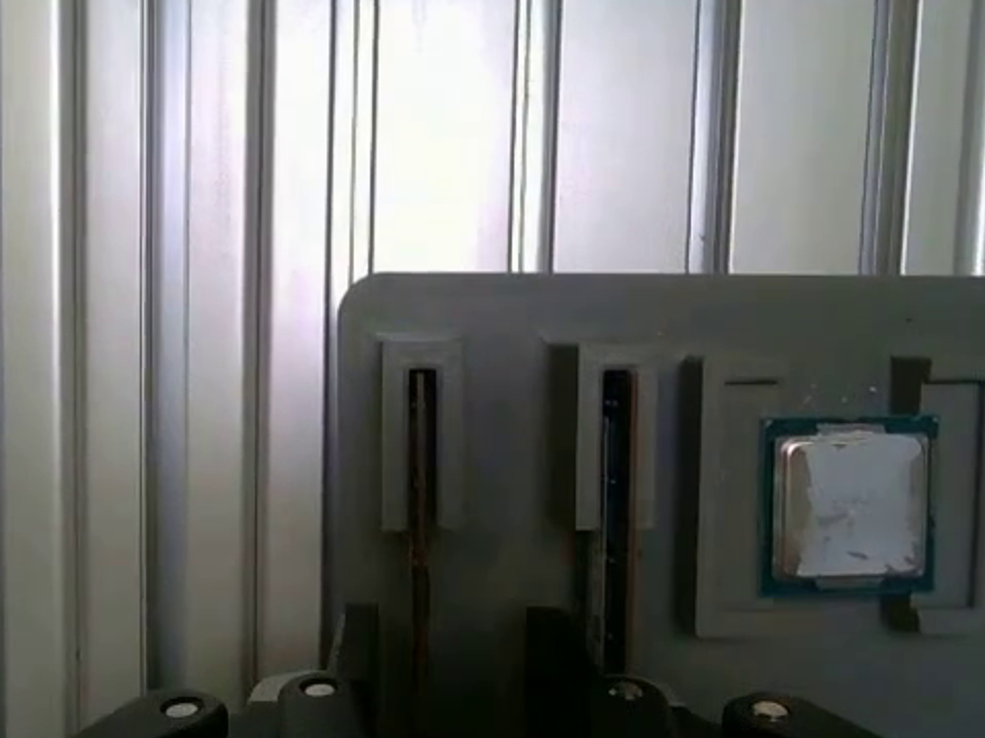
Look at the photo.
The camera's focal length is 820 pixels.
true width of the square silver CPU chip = 0.03 m
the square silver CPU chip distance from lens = 0.16 m
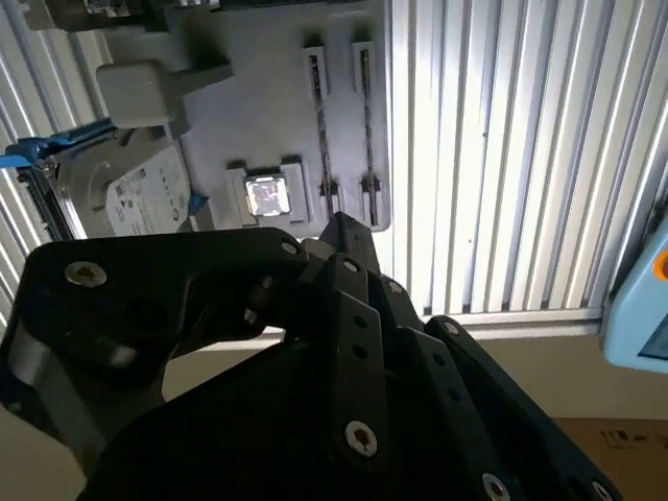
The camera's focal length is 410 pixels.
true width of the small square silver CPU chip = 0.03 m
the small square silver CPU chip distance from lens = 0.35 m
